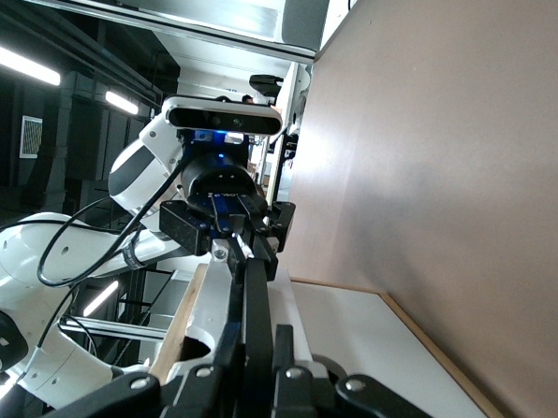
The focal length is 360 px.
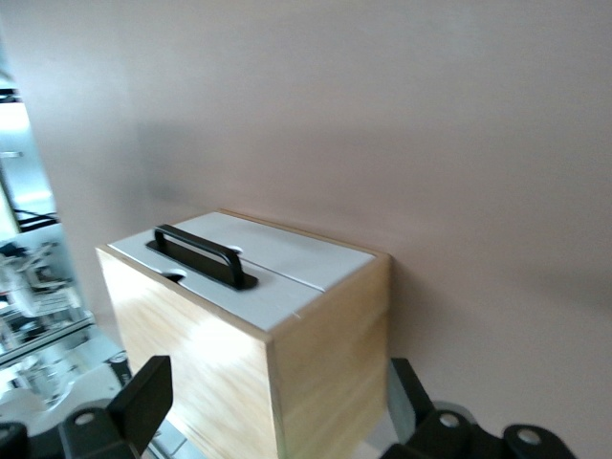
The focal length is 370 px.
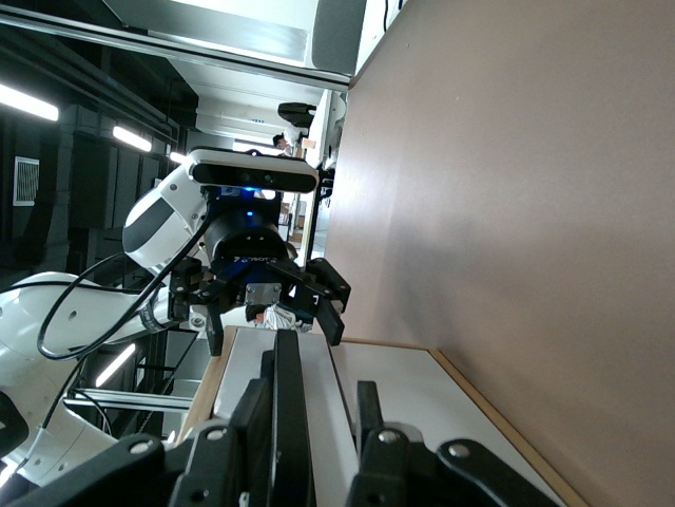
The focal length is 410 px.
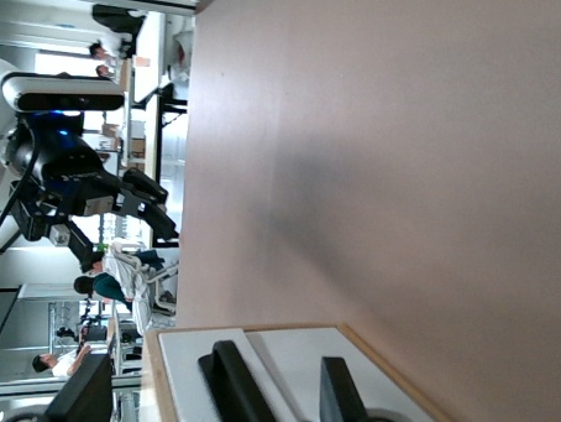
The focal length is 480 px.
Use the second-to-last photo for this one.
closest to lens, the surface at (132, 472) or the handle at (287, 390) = surface at (132, 472)
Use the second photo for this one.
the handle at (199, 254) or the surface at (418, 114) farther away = handle at (199, 254)
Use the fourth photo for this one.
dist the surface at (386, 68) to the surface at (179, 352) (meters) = 0.31
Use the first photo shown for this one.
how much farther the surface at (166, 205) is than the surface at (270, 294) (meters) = 0.05
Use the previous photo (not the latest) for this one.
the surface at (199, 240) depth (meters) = 0.39
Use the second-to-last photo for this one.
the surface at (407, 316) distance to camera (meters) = 0.50
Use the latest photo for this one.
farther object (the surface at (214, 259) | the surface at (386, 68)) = surface at (214, 259)
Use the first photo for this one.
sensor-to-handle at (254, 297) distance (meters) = 0.19
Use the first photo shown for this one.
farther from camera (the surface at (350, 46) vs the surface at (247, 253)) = surface at (350, 46)
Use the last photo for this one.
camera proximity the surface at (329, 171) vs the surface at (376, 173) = surface at (376, 173)
